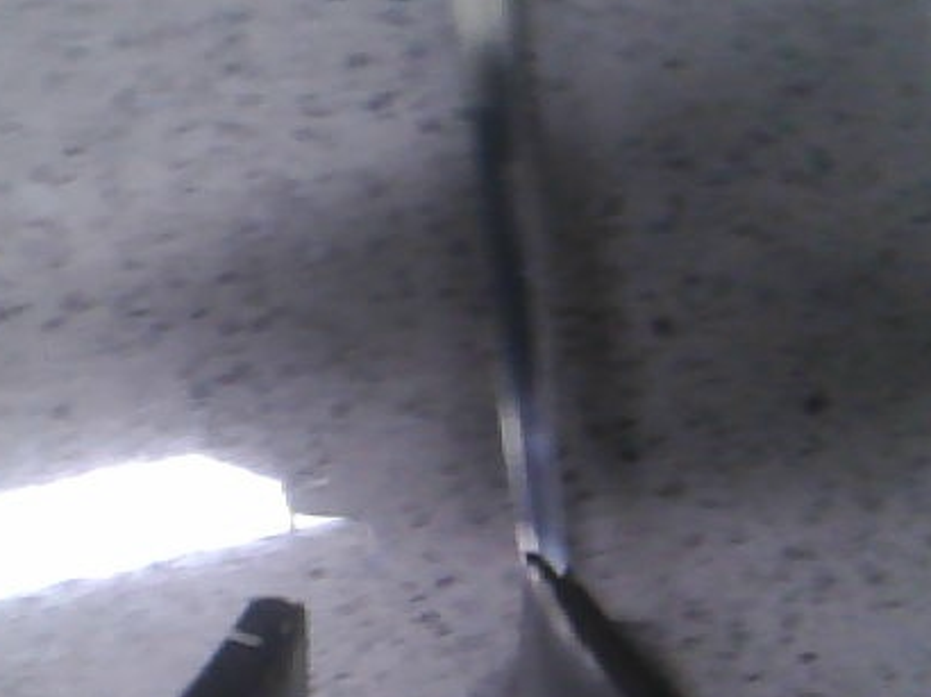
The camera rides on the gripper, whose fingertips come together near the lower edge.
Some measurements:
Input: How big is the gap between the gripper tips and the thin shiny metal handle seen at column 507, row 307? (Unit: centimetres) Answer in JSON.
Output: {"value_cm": 7.3}
